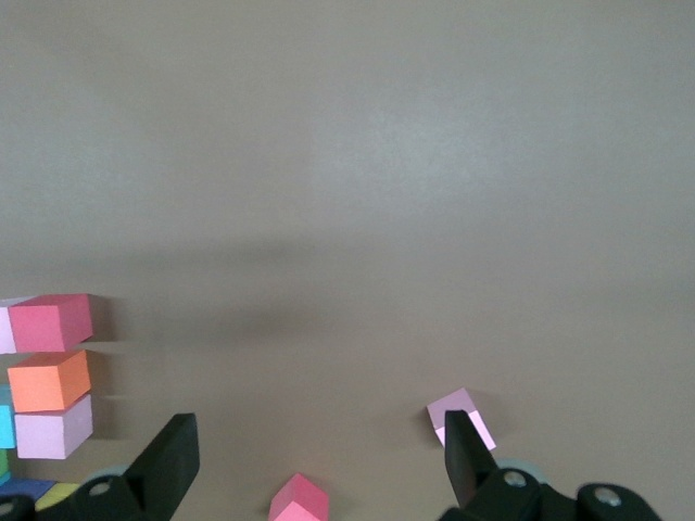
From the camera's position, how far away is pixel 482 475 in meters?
0.113

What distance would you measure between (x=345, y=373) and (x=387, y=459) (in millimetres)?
146

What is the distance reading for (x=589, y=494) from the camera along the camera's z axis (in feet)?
0.314

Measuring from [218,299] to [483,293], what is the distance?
1.178 feet

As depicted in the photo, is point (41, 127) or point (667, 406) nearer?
point (41, 127)

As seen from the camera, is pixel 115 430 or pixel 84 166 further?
pixel 115 430

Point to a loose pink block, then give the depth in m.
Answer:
(453,402), 0.576 m

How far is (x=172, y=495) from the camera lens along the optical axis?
12.8 centimetres

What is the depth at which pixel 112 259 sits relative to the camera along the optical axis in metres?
0.558

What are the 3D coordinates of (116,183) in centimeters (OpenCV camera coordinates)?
(-30.3, -10.2, 54.2)

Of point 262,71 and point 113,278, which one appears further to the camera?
point 113,278

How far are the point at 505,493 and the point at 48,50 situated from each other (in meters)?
0.664

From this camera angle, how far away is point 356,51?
0.519 meters

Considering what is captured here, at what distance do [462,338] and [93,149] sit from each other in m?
0.546

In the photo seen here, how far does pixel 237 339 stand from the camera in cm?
57.7

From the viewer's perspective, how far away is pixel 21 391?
1.717 feet

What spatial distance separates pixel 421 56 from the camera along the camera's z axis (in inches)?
20.52

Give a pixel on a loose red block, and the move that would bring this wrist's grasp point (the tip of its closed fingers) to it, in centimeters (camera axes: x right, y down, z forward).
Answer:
[299,499], offset (-5.8, 26.2, 40.1)

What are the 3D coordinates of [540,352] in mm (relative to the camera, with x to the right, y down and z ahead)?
(266, 126, 585)
